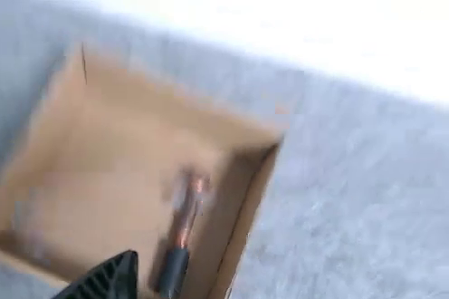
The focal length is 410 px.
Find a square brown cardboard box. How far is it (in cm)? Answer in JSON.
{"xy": [109, 140], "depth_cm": 32.4}
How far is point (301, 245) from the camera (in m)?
0.315
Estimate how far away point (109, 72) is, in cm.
28.6
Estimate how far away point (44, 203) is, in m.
0.301
